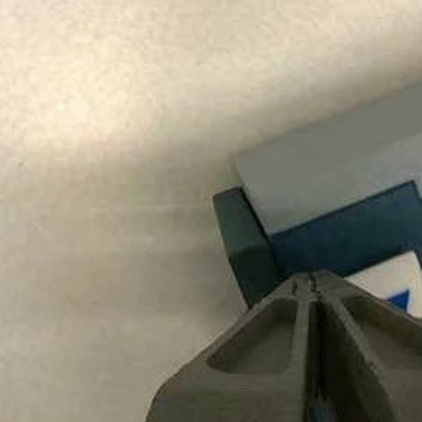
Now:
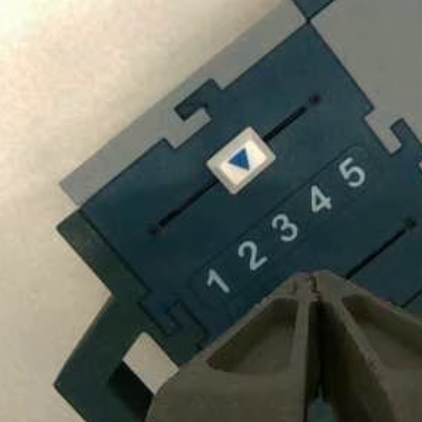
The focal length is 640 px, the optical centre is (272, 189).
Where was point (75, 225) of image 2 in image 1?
[255, 257]
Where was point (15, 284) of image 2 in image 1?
[71, 266]
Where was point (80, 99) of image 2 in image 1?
[230, 64]
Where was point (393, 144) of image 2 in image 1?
out of view
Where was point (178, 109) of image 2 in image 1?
out of view
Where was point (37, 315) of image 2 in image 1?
[86, 311]
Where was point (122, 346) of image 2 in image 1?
out of view
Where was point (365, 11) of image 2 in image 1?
out of view
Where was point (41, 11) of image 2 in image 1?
out of view
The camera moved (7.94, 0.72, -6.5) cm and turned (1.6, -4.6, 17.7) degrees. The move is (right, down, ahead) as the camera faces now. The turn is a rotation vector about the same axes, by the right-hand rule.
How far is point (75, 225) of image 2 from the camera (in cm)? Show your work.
Same point in image 1: (255, 257)
Lens distortion: small
Without the rotation = (255, 257) rotated by (-1.6, 4.6, -17.7) degrees = (330, 269)
Shift in x = 330 - 75 = 255 px
Pixels from centre = 330 - 272 = 58 px
Depth = (focal length * move right - pixels from centre * move ahead) / shift = (640 * 7.94 - 58 * (-6.5)) / 255 = (5081.6 - (-377)) / 255 = 5458.6 / 255 = 21.4 cm
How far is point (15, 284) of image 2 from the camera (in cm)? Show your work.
Same point in image 1: (71, 266)
Lens distortion: small
Without the rotation = (71, 266) rotated by (-1.6, 4.6, -17.7) degrees = (159, 331)
Shift in x = 159 - 15 = 144 px
Pixels from centre = 159 - 272 = -113 px
Depth = (focal length * move right - pixels from centre * move ahead) / shift = (640 * 7.94 - (-113) * (-6.5)) / 144 = (5081.6 - 734.5) / 144 = 4347.1 / 144 = 30.2 cm
